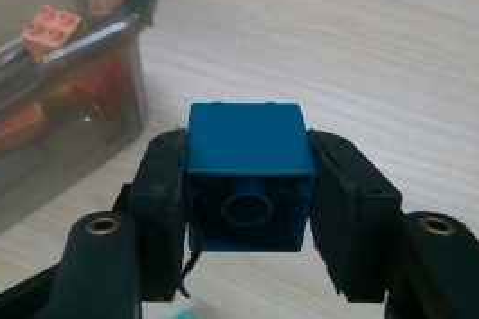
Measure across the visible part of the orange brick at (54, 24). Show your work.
Real size ≈ 4.0 cm
Edge pixels: (23, 40), (75, 15)
Size in pixels = √((75 − 23)² + (40 − 15)²) = 58 px
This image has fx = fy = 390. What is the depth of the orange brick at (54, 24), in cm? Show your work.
Distance from the camera = focal length × real size / size in pixels = 390 × 4.0 / 58 = 26.9 cm
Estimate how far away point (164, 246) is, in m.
0.073
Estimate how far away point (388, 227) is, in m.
0.071
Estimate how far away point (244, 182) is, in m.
0.092
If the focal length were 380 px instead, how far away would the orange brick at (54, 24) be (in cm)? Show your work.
Distance from the camera = focal length × real size / size in pixels = 380 × 4.0 / 58 = 26.2 cm
